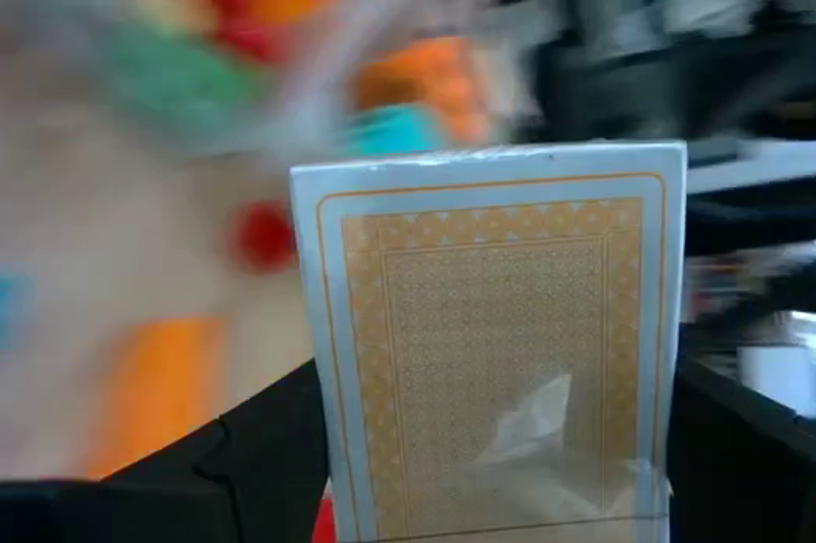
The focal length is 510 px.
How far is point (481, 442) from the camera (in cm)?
9.2
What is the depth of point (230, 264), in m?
0.297
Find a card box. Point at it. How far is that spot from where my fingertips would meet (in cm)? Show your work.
Where the fingertips would meet: pixel (488, 374), depth ≈ 11.0 cm
Card box: pixel (487, 337), depth ≈ 8.8 cm
Ahead = object depth - fingertip depth = 8.8 - 11.0 = -2.2 cm
Right of the fingertips ≈ -0.2 cm
Down from the fingertips ≈ -1.0 cm
Distance = sqrt(ahead^2 + right^2 + down^2) = sqrt((-2.2)^2 + (-0.2)^2 + (-1.0)^2) = 2.4 cm
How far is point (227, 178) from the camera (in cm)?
30.0
